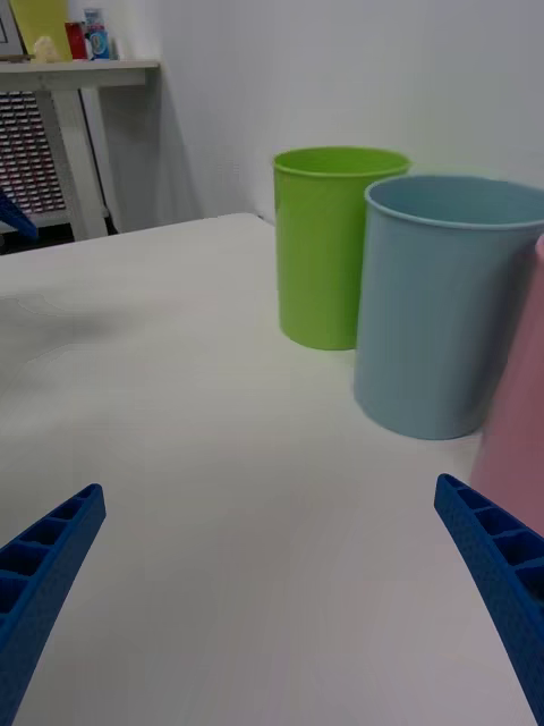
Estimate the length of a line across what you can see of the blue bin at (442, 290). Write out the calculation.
True size ≈ 26.0 cm
Edges: (440, 438), (457, 178)
Apparent size = √((457 - 440)² + (438 - 178)²) = 261 px
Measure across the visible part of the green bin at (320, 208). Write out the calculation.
True size ≈ 26.0 cm
Edges: (342, 146), (342, 348)
Apparent size = 348 - 146 = 202 px
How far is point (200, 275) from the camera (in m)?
0.802
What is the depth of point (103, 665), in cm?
29.4
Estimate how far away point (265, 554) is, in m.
0.357
